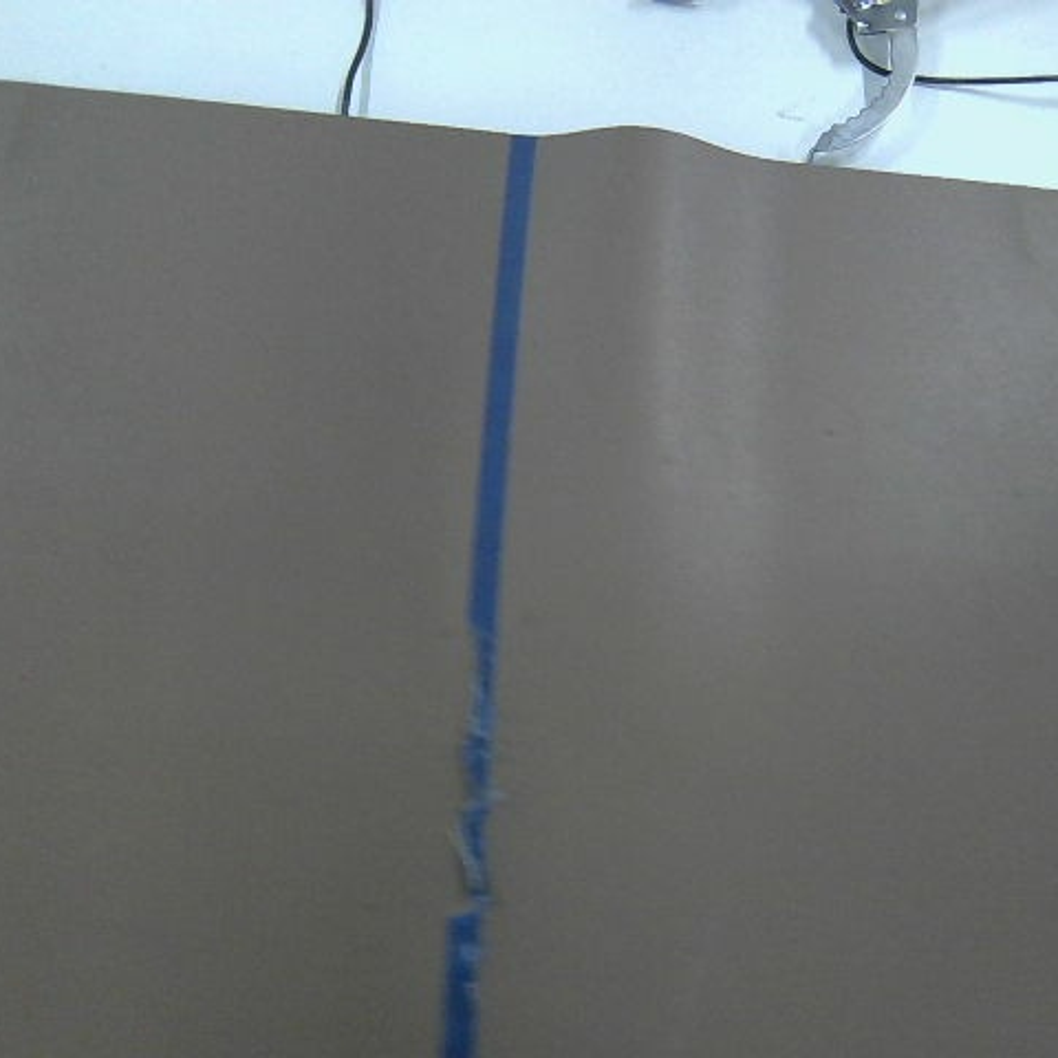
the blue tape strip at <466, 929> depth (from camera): 31cm
